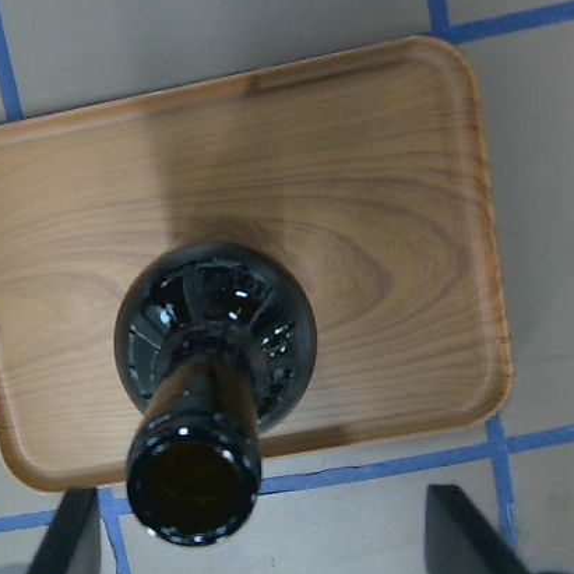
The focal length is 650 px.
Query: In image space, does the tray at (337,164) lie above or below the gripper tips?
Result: Above.
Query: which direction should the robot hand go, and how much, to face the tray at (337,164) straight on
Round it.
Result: Right by 6 cm, up by 10 cm.
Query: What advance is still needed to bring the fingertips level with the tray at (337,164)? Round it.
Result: 21 cm.
